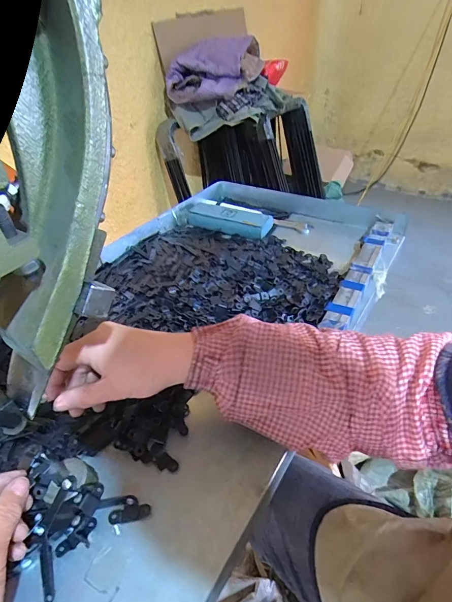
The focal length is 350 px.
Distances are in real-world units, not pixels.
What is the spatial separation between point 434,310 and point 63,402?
66.41 inches

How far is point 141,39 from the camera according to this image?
1247 millimetres

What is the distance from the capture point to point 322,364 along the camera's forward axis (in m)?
0.306

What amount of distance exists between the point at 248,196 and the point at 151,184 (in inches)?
36.30

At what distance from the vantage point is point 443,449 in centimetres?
28.4

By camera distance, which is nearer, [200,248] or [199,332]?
[199,332]

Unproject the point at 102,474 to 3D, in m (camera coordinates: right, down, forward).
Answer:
(-0.116, 0.163, 0.328)

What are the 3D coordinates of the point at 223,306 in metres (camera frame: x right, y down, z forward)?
(-0.004, 0.008, 0.461)

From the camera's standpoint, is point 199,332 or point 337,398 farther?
point 199,332

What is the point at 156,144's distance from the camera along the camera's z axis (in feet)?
4.787

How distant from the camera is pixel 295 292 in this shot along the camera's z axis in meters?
0.483

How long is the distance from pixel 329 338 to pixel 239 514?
0.169 meters

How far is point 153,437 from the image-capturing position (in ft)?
1.137

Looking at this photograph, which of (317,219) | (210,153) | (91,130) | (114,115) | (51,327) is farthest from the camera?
(210,153)

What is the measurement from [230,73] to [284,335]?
1.302 metres

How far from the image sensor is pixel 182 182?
1.486m

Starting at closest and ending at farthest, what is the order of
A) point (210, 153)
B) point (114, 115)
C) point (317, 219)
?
point (317, 219)
point (114, 115)
point (210, 153)

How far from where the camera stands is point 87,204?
0.654ft

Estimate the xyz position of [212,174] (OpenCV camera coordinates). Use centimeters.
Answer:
(-6.7, -62.8, 173.8)

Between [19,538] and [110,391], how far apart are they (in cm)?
12.0

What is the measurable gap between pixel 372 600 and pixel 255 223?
0.545 meters

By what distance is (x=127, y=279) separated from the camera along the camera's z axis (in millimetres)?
544
